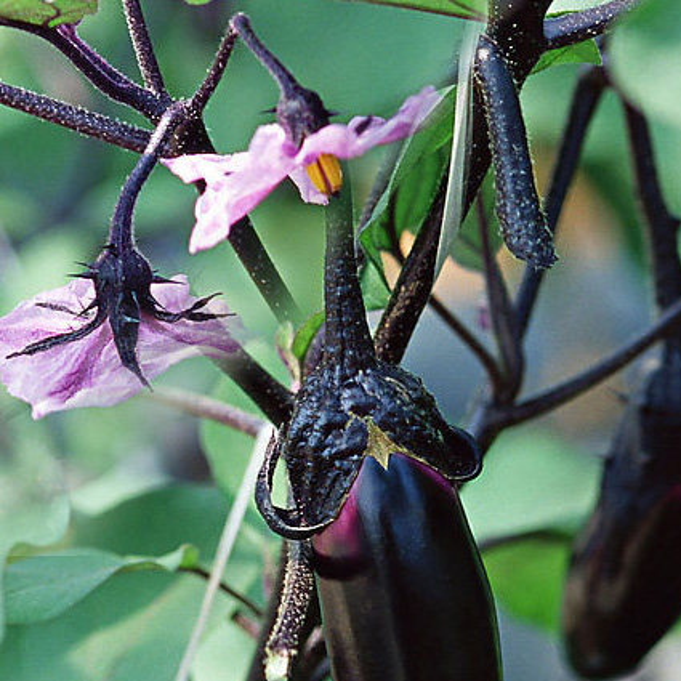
The pink flower petal at pixel (279, 164) is how far from the camera? Answer: 31.8cm
So how long's the pink flower petal at pixel (279, 164)? Answer: 4.3cm
How far is the dark purple eggplant at pixel (656, 510) from me, looking through this camera? Answer: 47.2cm
